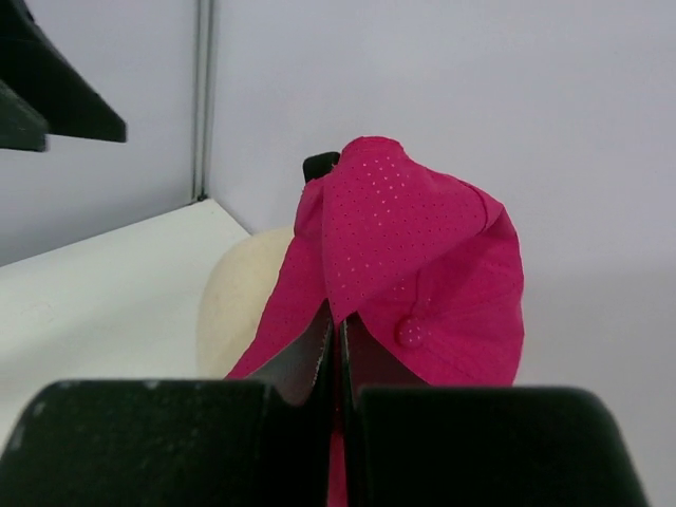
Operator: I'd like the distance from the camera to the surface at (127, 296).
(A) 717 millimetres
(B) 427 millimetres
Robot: (A)
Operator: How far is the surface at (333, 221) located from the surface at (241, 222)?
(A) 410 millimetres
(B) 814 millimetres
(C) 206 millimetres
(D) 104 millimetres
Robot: (B)
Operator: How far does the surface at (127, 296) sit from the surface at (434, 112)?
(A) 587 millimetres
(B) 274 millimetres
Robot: (A)
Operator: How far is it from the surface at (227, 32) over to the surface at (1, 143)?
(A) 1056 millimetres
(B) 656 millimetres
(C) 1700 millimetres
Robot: (B)
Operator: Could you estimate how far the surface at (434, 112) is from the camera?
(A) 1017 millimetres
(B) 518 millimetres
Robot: (B)
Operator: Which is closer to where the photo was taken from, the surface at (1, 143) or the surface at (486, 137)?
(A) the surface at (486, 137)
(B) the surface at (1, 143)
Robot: (B)
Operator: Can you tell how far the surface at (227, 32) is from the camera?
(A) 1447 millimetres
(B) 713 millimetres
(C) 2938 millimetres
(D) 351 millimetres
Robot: (B)
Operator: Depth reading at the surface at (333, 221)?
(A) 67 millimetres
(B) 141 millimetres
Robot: (B)
